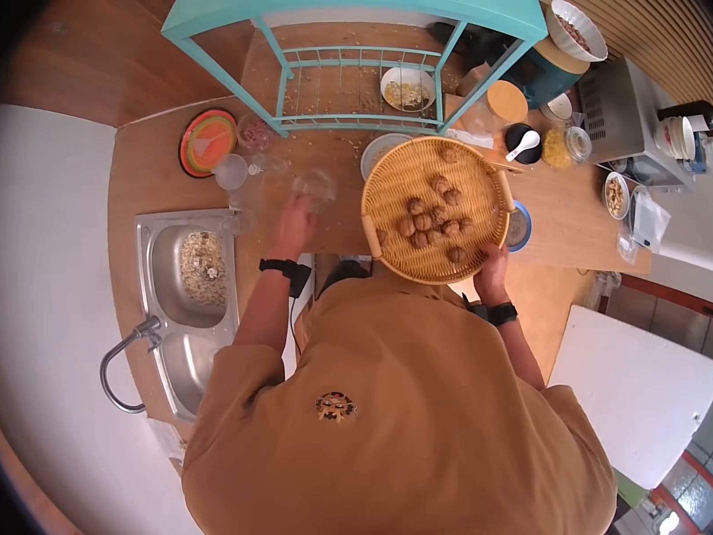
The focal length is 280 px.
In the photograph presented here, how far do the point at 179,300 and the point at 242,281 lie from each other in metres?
0.369

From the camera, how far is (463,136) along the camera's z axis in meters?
0.589

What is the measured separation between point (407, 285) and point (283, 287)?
238 millimetres

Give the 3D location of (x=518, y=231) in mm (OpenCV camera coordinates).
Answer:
(440, -101, 655)

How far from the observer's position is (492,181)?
46.8 cm

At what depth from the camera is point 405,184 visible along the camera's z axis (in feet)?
1.625

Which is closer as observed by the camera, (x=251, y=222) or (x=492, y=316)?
(x=492, y=316)

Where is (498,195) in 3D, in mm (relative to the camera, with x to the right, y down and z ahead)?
(272, -141, 468)

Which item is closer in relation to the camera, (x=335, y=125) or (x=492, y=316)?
(x=492, y=316)

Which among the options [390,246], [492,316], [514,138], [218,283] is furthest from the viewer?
[218,283]

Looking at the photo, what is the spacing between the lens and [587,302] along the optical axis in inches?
62.97

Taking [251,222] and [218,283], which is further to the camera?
[218,283]

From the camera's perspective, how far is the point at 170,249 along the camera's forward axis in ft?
2.638

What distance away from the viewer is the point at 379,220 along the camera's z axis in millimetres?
511

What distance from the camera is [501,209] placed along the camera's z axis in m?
0.476

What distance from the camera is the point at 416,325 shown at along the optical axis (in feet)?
1.180

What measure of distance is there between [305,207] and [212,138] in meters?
0.391

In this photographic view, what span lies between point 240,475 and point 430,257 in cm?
46.8

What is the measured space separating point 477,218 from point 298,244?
352 mm

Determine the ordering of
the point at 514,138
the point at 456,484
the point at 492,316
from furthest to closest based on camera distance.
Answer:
the point at 514,138 > the point at 492,316 > the point at 456,484

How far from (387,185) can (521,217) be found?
42.6cm

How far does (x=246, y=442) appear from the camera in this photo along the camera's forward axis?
18.4 cm

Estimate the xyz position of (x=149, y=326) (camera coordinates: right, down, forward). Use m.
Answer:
(-0.691, 0.191, 0.705)
